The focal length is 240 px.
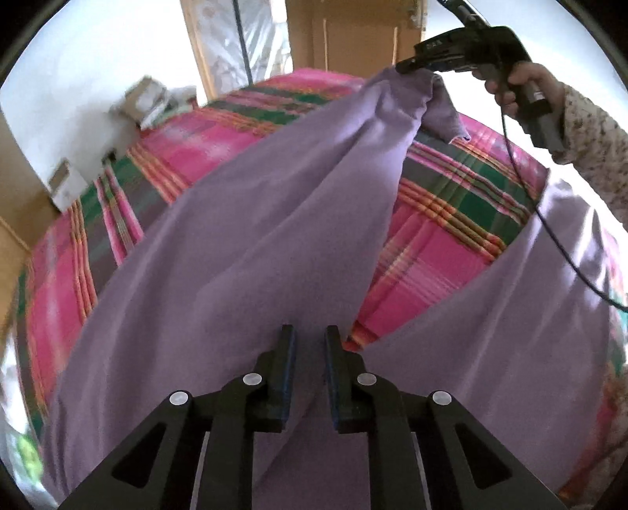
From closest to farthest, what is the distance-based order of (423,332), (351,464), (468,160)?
1. (351,464)
2. (423,332)
3. (468,160)

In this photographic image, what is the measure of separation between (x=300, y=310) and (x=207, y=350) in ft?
0.19

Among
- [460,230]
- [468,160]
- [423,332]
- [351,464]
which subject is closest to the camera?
[351,464]

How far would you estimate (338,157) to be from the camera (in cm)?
19.5

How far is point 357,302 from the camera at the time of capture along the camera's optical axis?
135 mm

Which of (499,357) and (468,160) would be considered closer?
(499,357)

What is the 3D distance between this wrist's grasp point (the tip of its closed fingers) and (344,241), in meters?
0.06

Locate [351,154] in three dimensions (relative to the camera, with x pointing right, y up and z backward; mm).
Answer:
(34, 99, -189)

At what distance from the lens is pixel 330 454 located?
0.295ft

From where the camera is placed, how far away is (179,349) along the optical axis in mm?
122

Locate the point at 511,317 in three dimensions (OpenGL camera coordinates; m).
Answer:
(0.125, -0.030, -0.111)

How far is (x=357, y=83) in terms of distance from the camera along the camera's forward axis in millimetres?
333

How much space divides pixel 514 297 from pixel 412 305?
7.5 centimetres

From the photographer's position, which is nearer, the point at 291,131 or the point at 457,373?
the point at 457,373

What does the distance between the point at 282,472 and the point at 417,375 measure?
3.30 inches

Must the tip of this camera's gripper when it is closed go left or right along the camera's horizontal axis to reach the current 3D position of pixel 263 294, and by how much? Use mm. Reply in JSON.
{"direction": "left", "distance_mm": 26}

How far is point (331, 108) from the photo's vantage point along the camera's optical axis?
23.2 cm

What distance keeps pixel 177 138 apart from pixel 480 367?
0.41m

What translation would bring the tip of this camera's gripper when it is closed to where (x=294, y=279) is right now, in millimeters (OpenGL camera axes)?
(-9, 29, -3)

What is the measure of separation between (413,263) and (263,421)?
128 mm

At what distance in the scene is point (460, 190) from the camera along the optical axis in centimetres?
18.2

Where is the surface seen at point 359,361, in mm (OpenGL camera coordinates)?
(18, -36, -88)

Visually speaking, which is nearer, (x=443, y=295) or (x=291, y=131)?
(x=443, y=295)

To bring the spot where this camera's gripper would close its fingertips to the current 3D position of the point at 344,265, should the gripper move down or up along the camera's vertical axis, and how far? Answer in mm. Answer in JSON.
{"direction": "up", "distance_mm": 37}

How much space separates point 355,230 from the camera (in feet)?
0.49

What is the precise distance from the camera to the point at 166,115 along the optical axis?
2.271 ft

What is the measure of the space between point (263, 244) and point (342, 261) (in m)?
0.05
